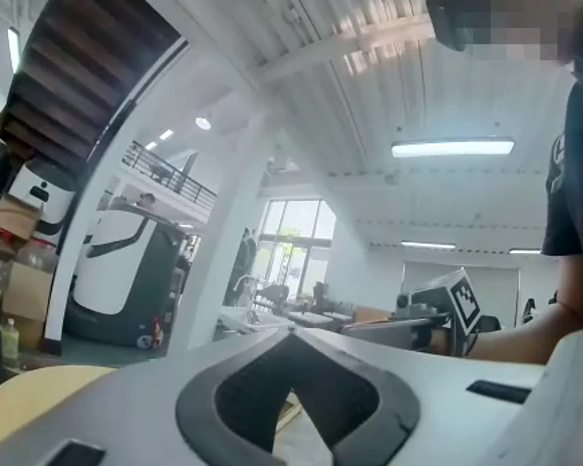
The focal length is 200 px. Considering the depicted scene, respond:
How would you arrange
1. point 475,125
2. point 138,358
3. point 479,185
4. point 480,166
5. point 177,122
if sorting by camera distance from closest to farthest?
1. point 138,358
2. point 475,125
3. point 480,166
4. point 479,185
5. point 177,122

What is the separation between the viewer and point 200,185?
23.979 ft

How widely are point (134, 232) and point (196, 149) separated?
272.27 inches

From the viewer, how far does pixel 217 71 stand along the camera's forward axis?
140.1 centimetres

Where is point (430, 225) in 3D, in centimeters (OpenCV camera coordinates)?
(290.0, -13.6, 376.8)

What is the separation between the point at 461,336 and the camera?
17.5 cm

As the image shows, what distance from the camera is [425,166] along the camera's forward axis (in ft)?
7.47

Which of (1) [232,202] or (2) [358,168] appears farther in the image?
(2) [358,168]

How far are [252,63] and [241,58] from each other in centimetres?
13.3

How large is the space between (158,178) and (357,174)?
6548 millimetres

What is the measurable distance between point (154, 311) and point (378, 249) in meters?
5.36

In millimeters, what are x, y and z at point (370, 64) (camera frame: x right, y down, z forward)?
(654, -1398, 1334)

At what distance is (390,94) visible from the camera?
1535 mm

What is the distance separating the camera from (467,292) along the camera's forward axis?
0.671 ft

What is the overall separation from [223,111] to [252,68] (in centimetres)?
456.6

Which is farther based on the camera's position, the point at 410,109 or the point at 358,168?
the point at 358,168

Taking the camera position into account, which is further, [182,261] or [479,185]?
[479,185]

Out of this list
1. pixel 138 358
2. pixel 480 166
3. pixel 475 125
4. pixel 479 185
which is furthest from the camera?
pixel 479 185

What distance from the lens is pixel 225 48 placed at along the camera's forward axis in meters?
1.22

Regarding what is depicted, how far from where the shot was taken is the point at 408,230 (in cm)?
427.6

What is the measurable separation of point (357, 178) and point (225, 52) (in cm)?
230.0

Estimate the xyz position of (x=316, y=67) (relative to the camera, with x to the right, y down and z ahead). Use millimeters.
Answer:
(219, -1459, 1488)

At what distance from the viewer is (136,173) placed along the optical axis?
5.10 m
